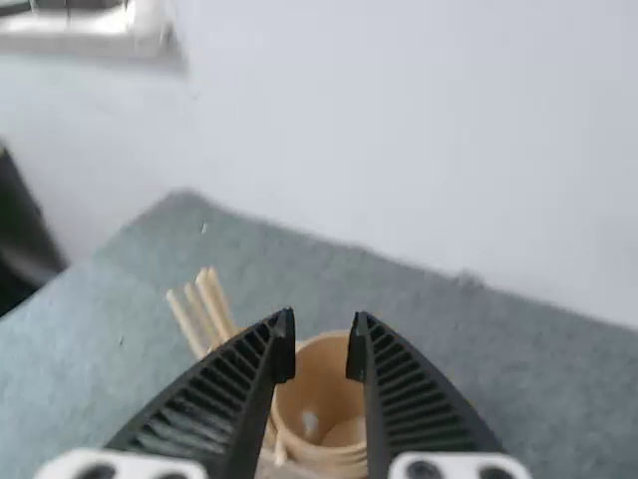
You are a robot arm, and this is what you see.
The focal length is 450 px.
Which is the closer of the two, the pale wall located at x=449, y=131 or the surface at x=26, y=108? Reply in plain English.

Closer: the pale wall located at x=449, y=131

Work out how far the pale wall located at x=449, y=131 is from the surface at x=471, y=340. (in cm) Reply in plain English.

Straight line: 21.2 cm.

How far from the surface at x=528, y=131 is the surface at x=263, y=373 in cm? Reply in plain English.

It's about 37.4 cm.

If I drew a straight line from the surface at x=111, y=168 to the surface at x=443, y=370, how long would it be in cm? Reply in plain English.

About 69.6 cm apart.

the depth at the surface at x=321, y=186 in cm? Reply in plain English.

57.6 cm from the camera.

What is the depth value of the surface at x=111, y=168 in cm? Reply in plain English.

Estimated at 83.2 cm.

